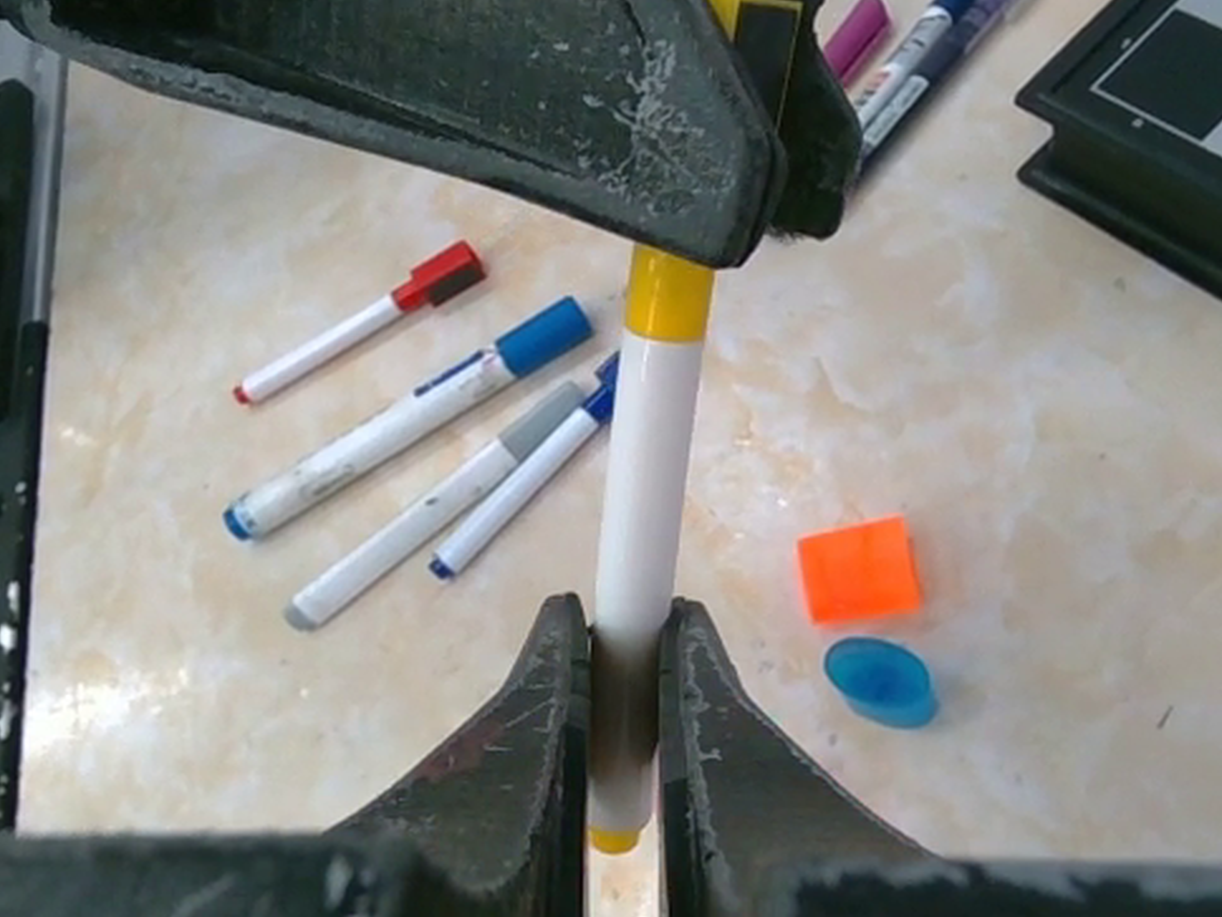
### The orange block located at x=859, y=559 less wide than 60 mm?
Yes.

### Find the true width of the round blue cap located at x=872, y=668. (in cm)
2.1

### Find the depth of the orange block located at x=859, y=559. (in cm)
30.4

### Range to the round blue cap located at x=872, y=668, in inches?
10.9

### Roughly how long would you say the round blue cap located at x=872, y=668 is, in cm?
3.2

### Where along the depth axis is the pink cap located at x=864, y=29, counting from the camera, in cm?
38.2

